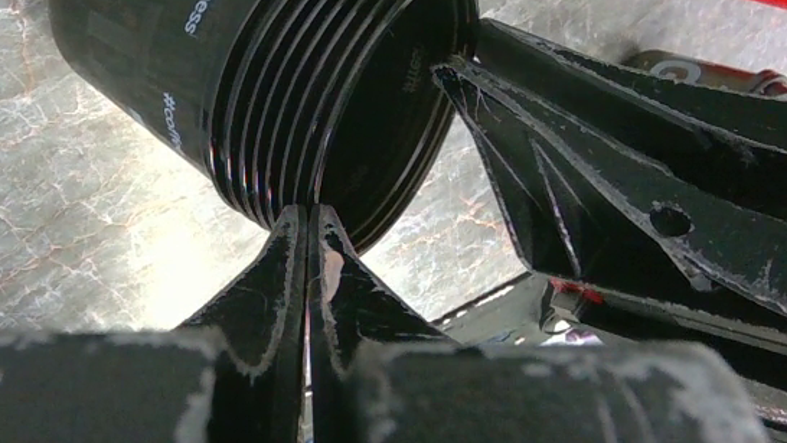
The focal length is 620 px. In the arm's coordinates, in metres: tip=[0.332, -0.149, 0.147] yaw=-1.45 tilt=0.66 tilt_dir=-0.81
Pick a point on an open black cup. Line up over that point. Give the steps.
Open black cup: pixel (170, 36)
Spot straight below the gripper: (128, 45)
Error right in the picture ~ -0.011 m, ignoring height (the point only appears right of the landing spot because of the viewpoint)
Error up in the picture ~ 0.033 m
Picture right, in the arm's axes = (cos(yaw), sin(yaw)) = (cos(-1.45), sin(-1.45)) = (0.121, -0.993)
Picture up, in the arm's axes = (-sin(yaw), cos(yaw)) = (0.993, 0.121)
Move = error right * picture right + error up * picture up = -0.011 * (0.121, -0.993) + 0.033 * (0.993, 0.121) = (0.031, 0.015) m
Goal = tip + move = (0.332, -0.149) + (0.031, 0.015) = (0.363, -0.134) m
Length of the move = sqrt(0.031**2 + 0.015**2) = 0.034 m
Lined up before the move (within 0.02 m)? 0.034 >= 0.02, so no
